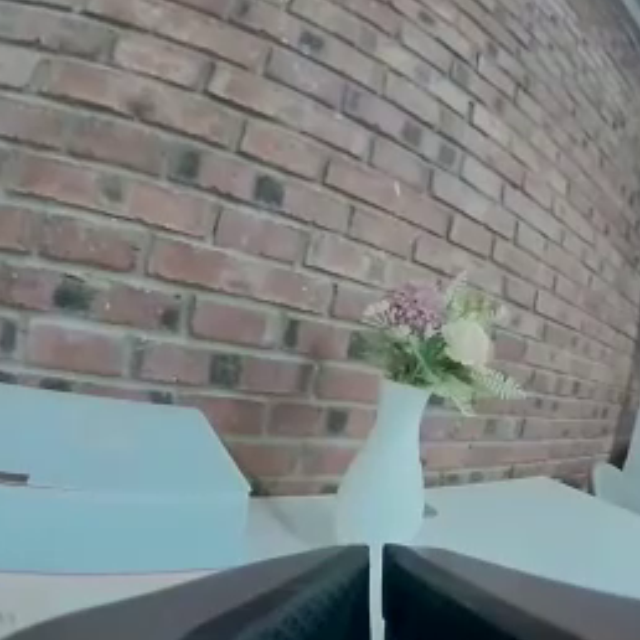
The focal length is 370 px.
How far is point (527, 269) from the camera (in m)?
0.792
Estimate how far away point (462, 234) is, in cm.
66.2
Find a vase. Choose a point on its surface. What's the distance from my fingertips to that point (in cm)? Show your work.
Where the fingertips would meet: pixel (402, 535), depth ≈ 11.0 cm
Vase: pixel (385, 489), depth ≈ 39.7 cm
Forward = object depth − fingertip depth = 39.7 − 11.0 = 28.7 cm
Right of the fingertips ≈ 0.1 cm
Down from the fingertips ≈ 8.5 cm
Straight-line distance = √(forward² + right² + down²) = √(28.7² + 0.1² + 8.5²) = 29.9 cm
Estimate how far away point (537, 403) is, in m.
0.896
